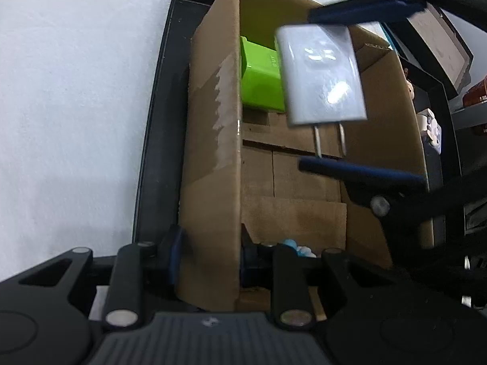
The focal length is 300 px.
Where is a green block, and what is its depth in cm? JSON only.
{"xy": [262, 91], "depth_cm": 21.9}
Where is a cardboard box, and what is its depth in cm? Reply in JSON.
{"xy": [264, 177], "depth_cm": 24.3}
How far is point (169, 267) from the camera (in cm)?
10.0
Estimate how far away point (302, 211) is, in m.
0.239
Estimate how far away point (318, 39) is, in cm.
12.6
